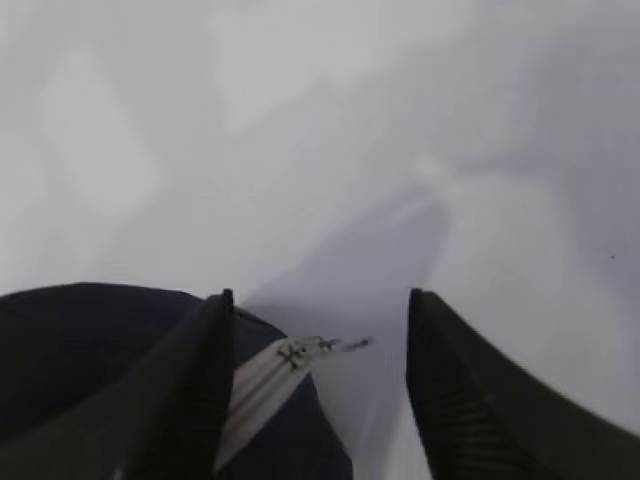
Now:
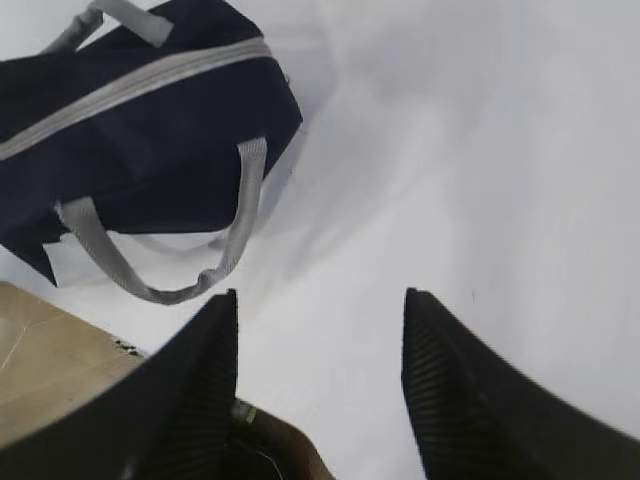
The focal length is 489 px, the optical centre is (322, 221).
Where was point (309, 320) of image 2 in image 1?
out of view
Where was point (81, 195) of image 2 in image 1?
out of view
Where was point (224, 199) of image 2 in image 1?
out of view
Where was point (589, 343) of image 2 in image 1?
out of view
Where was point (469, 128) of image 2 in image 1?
out of view
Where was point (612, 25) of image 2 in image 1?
out of view
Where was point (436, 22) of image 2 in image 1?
[601, 125]
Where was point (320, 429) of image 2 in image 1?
out of view
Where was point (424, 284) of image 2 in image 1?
out of view
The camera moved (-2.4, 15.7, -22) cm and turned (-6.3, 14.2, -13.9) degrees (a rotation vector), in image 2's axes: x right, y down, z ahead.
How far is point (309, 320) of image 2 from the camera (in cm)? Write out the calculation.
Same point in image 1: out of view, so can't triangulate
Depth ≈ 45.4 cm
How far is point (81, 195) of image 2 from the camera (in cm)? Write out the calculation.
Same point in image 1: out of view, so can't triangulate
Depth ≈ 29.5 cm
